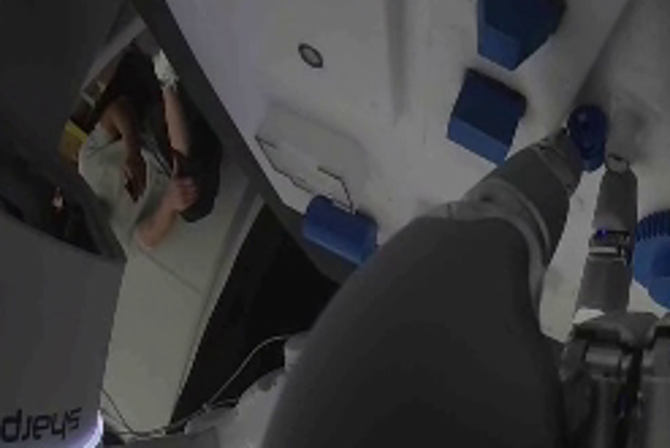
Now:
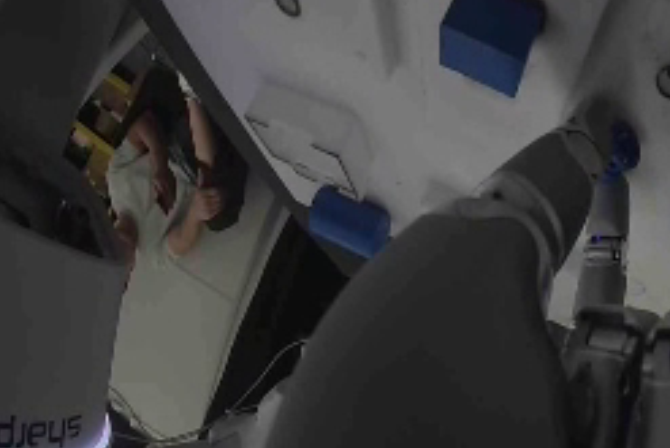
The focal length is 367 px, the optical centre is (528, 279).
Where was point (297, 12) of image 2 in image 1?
[318, 64]
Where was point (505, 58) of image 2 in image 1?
[497, 143]
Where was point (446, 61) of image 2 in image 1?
[451, 137]
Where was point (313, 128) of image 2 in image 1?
[320, 154]
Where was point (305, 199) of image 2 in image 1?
[298, 206]
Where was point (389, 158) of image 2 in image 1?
[384, 181]
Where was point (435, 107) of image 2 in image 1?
[433, 153]
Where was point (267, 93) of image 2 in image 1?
[276, 118]
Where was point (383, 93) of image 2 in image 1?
[386, 132]
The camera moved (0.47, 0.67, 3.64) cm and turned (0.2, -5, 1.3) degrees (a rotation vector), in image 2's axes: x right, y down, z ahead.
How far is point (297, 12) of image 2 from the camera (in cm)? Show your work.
In image 1: (318, 64)
Lens distortion: too large to triangulate
Depth by eye ≈ 10.6 cm
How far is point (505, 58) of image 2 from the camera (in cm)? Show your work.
In image 1: (497, 143)
Lens distortion: too large to triangulate
Depth by eye ≈ 8.0 cm
